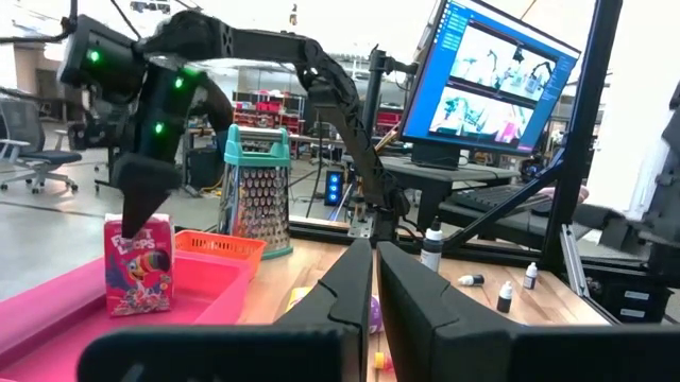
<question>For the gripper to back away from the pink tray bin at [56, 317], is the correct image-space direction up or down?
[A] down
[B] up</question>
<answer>[B] up</answer>
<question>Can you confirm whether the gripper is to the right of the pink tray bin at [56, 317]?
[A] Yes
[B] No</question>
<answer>[A] Yes</answer>
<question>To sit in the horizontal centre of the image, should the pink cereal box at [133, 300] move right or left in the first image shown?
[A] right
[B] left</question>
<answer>[A] right</answer>
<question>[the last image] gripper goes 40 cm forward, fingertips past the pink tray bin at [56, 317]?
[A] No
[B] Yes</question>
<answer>[B] Yes</answer>
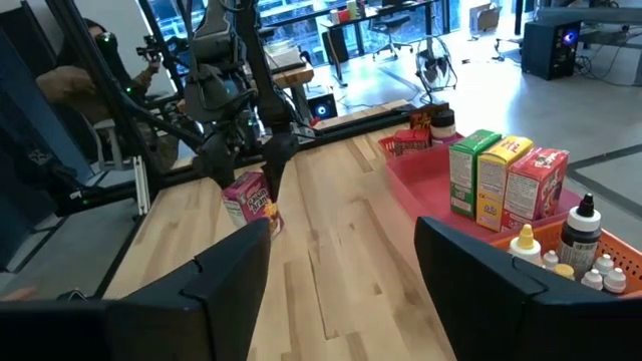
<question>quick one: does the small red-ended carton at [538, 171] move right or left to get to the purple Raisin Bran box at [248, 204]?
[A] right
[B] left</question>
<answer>[B] left</answer>
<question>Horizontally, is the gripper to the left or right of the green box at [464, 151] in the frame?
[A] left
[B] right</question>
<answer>[A] left</answer>
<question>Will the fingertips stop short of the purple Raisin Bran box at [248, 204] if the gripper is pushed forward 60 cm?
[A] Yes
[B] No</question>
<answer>[B] No</answer>
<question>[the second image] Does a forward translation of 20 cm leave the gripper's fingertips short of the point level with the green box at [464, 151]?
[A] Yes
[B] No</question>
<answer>[A] Yes</answer>
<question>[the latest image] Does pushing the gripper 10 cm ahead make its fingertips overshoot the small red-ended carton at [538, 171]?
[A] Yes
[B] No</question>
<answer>[B] No</answer>
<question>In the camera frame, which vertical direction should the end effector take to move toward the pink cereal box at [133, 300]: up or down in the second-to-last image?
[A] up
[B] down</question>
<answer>[B] down</answer>
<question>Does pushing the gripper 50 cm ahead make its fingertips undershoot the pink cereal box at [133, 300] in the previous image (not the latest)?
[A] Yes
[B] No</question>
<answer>[B] No</answer>
